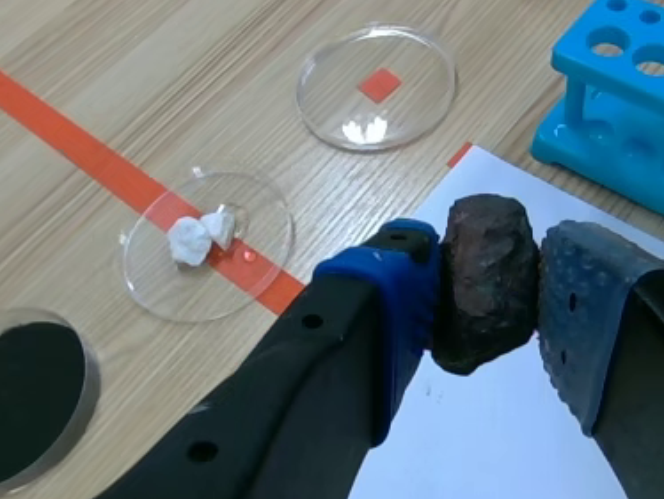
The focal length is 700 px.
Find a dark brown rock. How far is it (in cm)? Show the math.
Position in the image: (489, 253)
Edges: (482, 363), (497, 195)
Size in the image = sqrt((497 - 482)^2 + (363 - 195)^2) = 169 px
Physical size: about 3.1 cm
Depth = focal length * physical size / size in the image = 700 * 3.1 / 169 = 12.8 cm
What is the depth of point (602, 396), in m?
0.11
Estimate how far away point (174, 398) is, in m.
0.32
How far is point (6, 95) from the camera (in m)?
0.45
